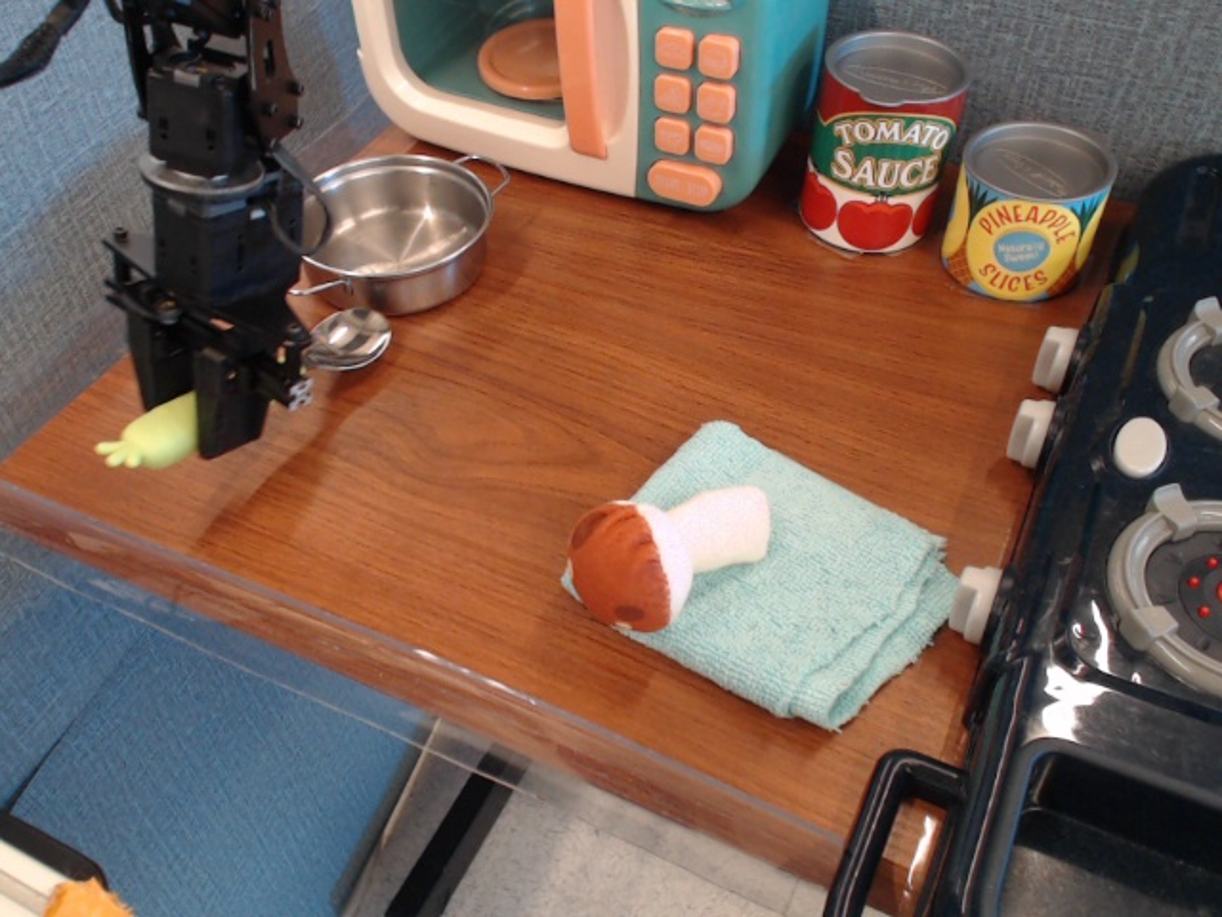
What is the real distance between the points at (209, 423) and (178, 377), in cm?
3.6
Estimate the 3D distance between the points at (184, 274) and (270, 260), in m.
0.032
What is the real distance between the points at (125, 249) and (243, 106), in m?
0.087
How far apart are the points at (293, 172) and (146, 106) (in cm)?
5.3
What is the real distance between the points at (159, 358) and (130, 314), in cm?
2.0
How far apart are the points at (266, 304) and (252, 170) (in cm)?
4.8
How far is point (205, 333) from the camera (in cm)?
43.4
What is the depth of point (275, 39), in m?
0.382
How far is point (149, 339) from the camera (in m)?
0.437
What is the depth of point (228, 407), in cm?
42.7
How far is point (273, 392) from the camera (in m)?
0.420
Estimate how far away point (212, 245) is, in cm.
40.3
